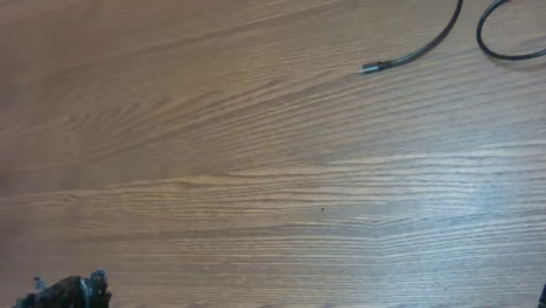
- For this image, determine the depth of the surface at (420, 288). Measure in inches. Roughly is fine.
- 18 in
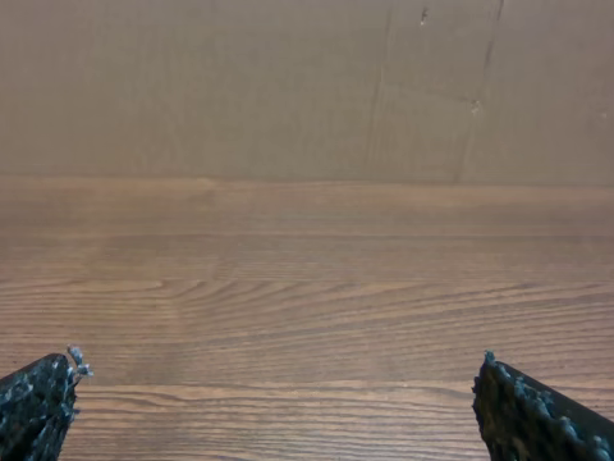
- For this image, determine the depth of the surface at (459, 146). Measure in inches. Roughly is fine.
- 25 in
